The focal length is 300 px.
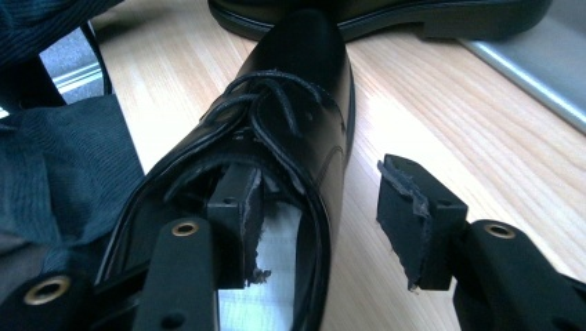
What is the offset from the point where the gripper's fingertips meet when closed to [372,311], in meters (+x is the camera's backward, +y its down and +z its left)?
(-0.055, 0.075, -0.036)

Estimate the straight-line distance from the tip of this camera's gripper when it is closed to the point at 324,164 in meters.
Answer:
0.013

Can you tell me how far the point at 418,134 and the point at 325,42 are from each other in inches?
3.70

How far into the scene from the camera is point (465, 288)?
7.0 cm

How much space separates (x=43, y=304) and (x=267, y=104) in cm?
8.7

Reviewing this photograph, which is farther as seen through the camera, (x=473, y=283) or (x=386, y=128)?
(x=386, y=128)

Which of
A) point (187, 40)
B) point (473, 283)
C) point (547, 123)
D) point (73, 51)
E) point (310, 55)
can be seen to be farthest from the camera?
point (73, 51)

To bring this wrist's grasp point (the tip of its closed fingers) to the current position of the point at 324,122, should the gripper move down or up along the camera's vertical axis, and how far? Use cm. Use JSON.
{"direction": "up", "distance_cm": 2.5}

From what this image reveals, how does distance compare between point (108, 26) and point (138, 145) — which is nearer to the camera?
point (138, 145)

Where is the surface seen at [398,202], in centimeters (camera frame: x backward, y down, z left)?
(-9.1, 1.1, -3.2)

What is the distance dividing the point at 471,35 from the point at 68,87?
4.197 ft

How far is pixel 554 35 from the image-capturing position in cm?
25.1

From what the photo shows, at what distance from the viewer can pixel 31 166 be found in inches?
9.48

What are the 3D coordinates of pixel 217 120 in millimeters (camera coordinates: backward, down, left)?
(-111, -17, 28)

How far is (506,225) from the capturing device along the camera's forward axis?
71mm

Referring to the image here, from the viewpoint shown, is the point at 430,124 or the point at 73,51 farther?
the point at 73,51

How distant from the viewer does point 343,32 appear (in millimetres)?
259

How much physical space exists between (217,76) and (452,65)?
0.654 feet

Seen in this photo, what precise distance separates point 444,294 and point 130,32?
0.352 m

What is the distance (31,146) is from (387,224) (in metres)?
0.305

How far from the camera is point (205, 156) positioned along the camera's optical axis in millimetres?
96

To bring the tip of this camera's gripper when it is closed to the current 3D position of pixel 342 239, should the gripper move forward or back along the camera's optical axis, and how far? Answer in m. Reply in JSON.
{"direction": "forward", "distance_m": 0.076}

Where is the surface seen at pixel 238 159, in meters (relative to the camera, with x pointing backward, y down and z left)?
(-0.092, -0.002, 0.017)

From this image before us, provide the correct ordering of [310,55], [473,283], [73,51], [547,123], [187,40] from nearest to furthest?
[473,283] → [310,55] → [547,123] → [187,40] → [73,51]

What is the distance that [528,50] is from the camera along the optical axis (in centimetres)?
24.5

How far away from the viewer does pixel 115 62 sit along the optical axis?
0.283 m

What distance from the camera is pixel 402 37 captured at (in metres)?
0.269
